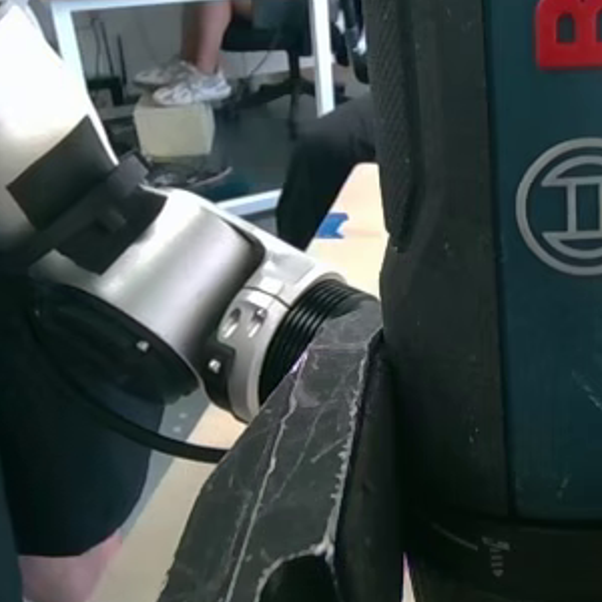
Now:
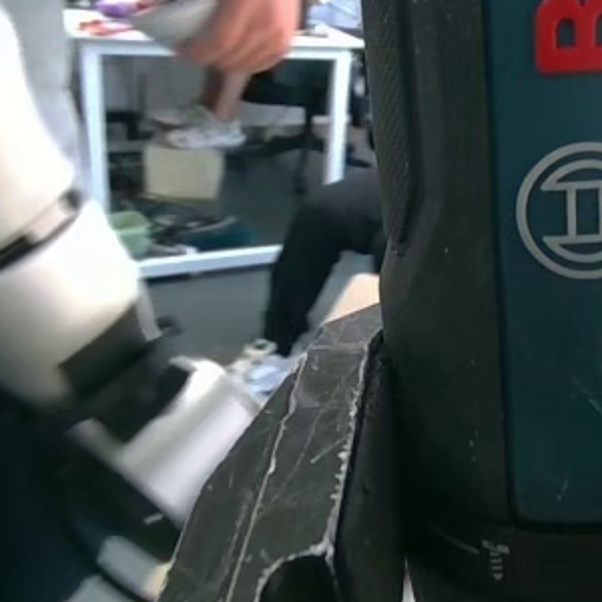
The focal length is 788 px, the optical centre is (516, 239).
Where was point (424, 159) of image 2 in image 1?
on the gripper
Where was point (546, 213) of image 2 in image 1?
moved
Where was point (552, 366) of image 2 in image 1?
moved
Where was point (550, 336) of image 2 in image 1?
moved
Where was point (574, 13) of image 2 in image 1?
moved
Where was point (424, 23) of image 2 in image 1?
on the gripper
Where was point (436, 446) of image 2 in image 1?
on the gripper
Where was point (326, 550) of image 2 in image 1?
on the gripper
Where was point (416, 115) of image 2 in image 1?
on the gripper
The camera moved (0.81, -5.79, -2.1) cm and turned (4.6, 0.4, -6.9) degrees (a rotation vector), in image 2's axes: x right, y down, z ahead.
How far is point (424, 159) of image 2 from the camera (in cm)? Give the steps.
Same point in image 1: it moves with the camera, so can't triangulate
Estimated depth: about 6.7 cm
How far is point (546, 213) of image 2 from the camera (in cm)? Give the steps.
Same point in image 1: it moved, so can't triangulate
Estimated depth: about 6.6 cm
